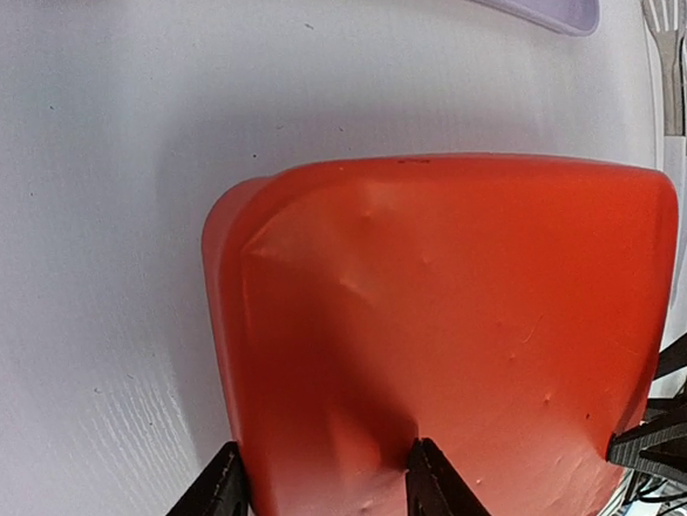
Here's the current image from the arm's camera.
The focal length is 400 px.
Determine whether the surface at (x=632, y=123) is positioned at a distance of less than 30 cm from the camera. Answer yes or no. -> yes
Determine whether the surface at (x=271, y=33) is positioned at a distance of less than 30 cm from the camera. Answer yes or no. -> yes
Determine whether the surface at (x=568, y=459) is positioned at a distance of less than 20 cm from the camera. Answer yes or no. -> yes
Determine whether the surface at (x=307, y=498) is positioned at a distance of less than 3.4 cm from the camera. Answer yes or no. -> no
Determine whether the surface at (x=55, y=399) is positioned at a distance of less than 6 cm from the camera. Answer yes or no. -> no
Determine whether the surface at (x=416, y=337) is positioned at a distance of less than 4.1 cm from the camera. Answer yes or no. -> no
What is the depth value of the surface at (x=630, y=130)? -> 20.7 cm
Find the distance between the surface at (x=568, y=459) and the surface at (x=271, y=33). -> 18.5 cm
